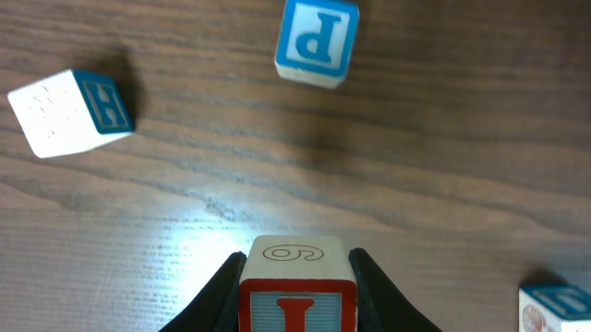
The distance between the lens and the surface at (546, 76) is 15.1 centimeters.
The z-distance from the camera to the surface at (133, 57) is 15.3 centimeters.
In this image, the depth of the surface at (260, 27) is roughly 15.0 centimeters.
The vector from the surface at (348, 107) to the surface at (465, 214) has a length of 8.6 centimeters.
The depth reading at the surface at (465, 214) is 16.1 centimeters.
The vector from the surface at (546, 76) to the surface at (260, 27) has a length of 14.7 centimeters.
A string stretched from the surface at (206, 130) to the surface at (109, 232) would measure 8.0 centimeters.
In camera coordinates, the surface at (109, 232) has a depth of 16.5 centimeters.
